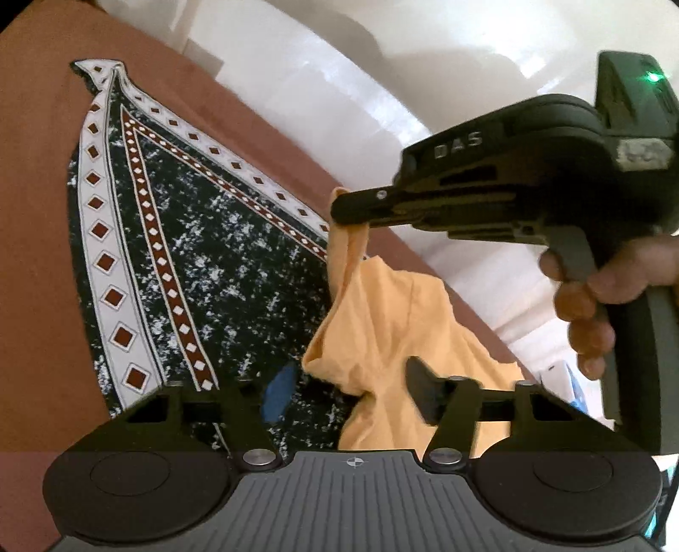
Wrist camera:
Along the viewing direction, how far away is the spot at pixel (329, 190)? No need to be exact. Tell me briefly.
The camera is 32 centimeters from the spot at pixel (329, 190).
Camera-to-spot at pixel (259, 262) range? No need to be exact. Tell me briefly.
The spot at pixel (259, 262) sits about 20 centimeters away.
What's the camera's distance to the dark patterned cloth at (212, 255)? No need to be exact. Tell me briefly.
It's roughly 18 centimeters from the lens.
